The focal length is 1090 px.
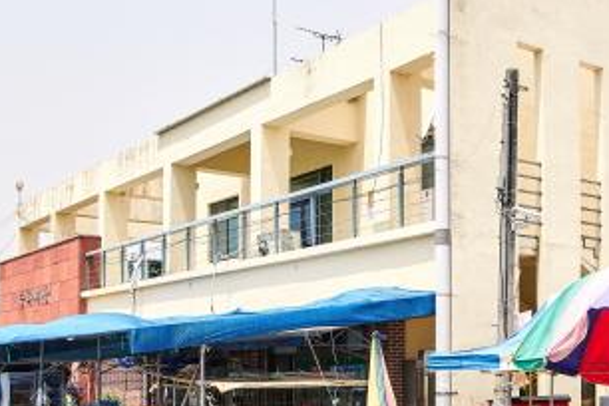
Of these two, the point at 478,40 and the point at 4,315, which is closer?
the point at 478,40

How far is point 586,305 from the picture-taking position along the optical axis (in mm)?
8777

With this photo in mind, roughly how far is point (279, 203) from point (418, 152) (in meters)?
3.76

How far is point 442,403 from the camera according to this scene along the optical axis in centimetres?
1791

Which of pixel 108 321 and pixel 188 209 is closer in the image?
pixel 108 321

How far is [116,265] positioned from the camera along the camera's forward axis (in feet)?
108

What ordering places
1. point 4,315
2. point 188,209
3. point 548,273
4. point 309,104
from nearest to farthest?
point 548,273
point 309,104
point 188,209
point 4,315

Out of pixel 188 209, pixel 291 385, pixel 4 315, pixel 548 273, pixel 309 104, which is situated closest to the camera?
pixel 291 385

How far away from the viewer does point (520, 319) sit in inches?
750

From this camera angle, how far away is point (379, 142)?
21.8 metres

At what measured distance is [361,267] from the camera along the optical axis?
20120mm

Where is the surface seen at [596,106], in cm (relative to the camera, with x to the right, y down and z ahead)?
(580, -194, 2136)

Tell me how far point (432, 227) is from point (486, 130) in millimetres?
2109

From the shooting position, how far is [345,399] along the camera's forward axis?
59.4ft

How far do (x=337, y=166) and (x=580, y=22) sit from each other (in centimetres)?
908

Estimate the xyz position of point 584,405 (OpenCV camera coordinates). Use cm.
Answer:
(543, 393, 2069)

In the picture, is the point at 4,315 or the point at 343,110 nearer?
the point at 343,110

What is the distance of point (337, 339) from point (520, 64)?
6.21 meters

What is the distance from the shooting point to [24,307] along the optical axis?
3700cm

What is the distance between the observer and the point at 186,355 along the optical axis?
1876 centimetres

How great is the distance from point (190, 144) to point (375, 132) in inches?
275

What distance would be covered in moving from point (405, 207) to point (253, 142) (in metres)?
5.21

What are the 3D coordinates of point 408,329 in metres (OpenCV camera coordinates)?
(2.03, 2.46, 21.11)
